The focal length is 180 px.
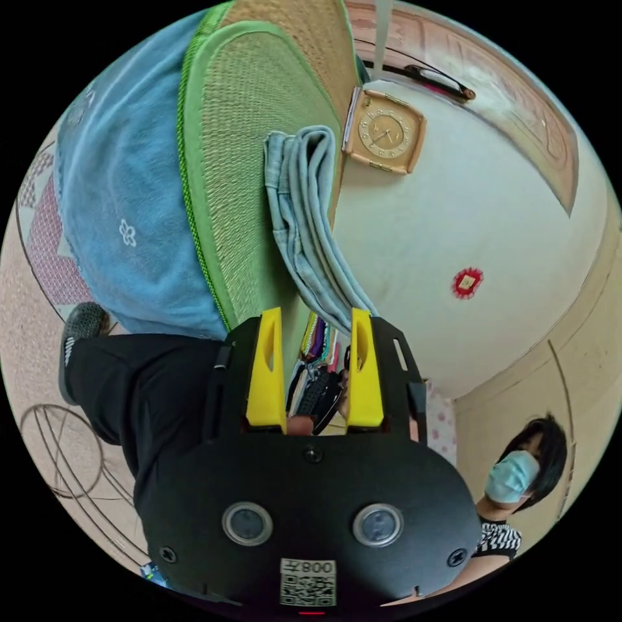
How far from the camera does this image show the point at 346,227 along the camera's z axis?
1.075 metres

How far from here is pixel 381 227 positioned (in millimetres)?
1015

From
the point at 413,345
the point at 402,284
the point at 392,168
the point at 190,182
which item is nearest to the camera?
the point at 190,182

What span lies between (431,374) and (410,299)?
1355mm

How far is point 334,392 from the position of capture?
1121 mm

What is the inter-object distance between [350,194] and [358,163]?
0.194 meters

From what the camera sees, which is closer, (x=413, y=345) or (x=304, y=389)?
(x=304, y=389)

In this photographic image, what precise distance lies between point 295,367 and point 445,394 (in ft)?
9.010

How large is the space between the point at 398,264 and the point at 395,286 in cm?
19.0

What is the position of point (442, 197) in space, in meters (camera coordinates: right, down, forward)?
(0.743, -0.690, 0.771)

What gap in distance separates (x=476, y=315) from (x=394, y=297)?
2.811 feet

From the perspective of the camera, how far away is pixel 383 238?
1.065 m

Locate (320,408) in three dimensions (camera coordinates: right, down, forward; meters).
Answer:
(0.029, 0.565, 1.036)

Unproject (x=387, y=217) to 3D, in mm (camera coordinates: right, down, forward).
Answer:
(438, -598, 960)

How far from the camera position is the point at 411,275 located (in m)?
1.203

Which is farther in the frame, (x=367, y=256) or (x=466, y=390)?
(x=466, y=390)

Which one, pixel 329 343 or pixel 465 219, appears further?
pixel 329 343

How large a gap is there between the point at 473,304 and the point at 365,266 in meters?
1.034

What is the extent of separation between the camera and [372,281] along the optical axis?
1.316m

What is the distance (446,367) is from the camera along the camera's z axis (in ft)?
6.147

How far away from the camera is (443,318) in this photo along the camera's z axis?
1394 millimetres

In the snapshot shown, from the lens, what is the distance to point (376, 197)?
0.890m

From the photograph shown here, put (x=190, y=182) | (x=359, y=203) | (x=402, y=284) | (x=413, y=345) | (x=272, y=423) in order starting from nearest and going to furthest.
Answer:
(x=272, y=423) → (x=190, y=182) → (x=359, y=203) → (x=402, y=284) → (x=413, y=345)
